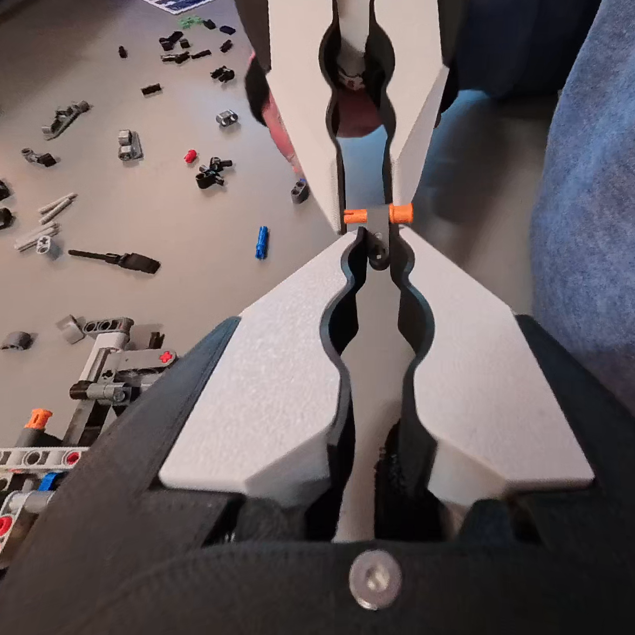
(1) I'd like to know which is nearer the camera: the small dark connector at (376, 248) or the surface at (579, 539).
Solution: the surface at (579, 539)
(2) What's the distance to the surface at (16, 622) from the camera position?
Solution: 58 mm
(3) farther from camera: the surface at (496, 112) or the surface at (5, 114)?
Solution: the surface at (5, 114)
